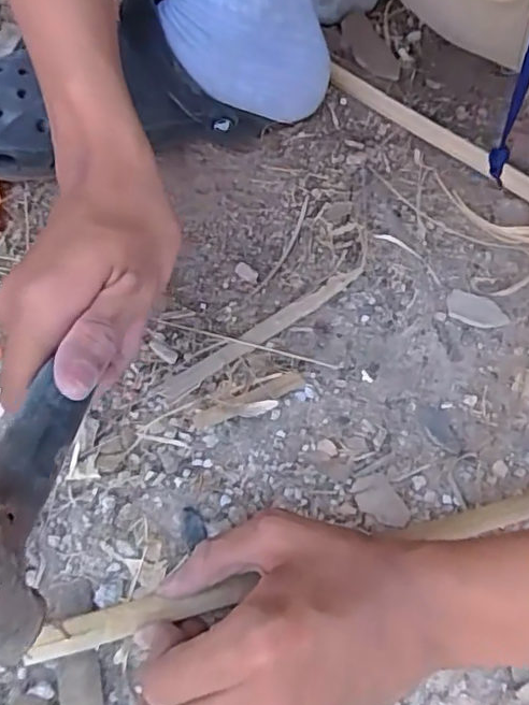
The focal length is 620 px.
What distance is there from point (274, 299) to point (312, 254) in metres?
0.046

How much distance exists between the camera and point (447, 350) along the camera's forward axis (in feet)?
1.362

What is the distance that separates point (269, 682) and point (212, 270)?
0.269m

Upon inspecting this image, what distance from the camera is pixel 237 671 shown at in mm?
259

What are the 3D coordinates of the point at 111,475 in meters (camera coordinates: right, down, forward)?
(-0.088, 0.070, 0.356)

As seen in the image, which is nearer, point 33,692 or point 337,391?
point 33,692

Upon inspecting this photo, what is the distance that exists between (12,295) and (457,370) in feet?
0.906

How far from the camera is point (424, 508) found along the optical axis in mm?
362

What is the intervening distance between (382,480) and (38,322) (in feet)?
0.693

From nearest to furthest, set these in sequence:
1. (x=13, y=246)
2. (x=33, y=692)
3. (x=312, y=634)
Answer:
(x=312, y=634) < (x=33, y=692) < (x=13, y=246)

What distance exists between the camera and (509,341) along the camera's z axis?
42.0cm

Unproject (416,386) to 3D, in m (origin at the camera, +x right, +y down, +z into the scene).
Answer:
(0.098, 0.022, 0.403)

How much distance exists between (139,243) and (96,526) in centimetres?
15.8

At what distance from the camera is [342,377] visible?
0.401 m

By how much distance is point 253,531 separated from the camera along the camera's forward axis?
304mm

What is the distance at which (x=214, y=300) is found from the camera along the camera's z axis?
1.399 feet

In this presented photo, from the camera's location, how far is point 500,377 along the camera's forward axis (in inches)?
16.03

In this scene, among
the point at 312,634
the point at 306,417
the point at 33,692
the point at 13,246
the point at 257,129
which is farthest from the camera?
the point at 257,129

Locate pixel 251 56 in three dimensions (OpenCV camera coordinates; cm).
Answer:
(-0.9, -20.2, 42.0)

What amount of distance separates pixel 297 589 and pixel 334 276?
0.745 ft

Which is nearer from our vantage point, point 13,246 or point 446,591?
point 446,591

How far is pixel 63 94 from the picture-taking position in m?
0.327
